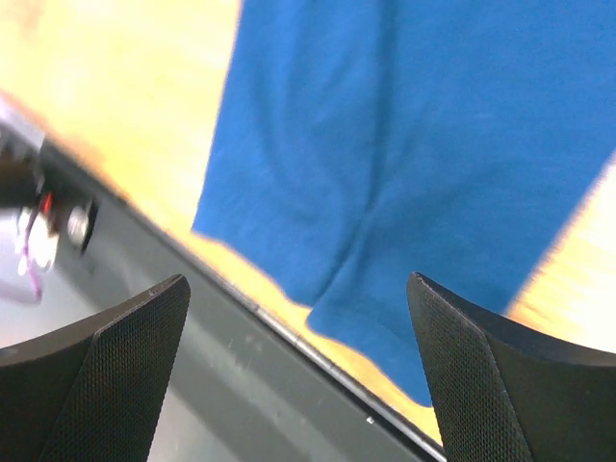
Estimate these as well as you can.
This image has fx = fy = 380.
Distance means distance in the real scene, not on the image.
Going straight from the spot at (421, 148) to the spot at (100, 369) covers one hundred seventy-one millimetres.
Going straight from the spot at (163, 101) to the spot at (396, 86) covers one hundred eighty-nine millimetres.
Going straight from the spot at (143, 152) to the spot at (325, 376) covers two hundred thirty-two millimetres.
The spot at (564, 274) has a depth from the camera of one hundred seventy-nine millimetres.
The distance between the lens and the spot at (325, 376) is two hundred sixty-two millimetres.
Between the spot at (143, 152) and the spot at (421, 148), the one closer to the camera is the spot at (421, 148).
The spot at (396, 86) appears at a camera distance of two hundred millimetres.
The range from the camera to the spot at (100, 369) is eighty-eight millimetres.
